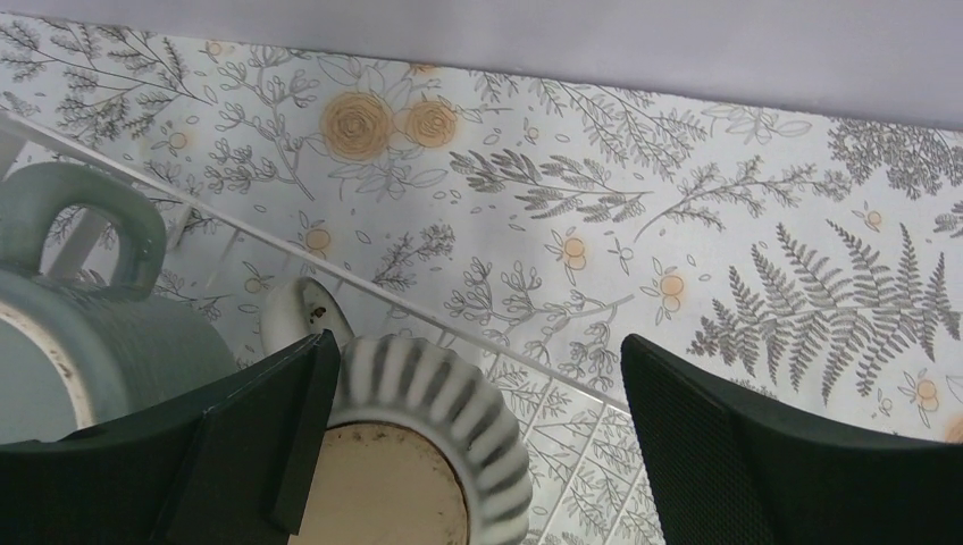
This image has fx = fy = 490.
Q: Turn this picture through a half turn: is the grey cup at <80, 329> then on the right or left of it?
[a] right
[b] left
A: [a]
Q: Which is nearer the right edge of the frame, the grey cup at <80, 329> or the ribbed cup at <455, 396>?
[a] the grey cup
[b] the ribbed cup
A: [b]
